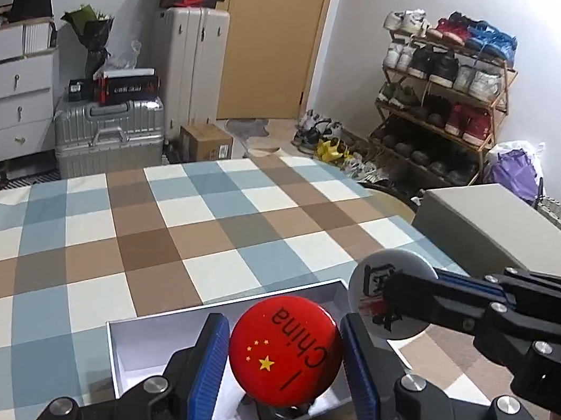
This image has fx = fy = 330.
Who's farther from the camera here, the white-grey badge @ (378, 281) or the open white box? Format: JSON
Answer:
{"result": "open white box"}
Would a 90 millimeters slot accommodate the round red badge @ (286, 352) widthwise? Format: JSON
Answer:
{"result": true}
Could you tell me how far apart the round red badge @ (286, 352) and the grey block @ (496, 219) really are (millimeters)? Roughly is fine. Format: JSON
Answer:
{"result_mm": 530}
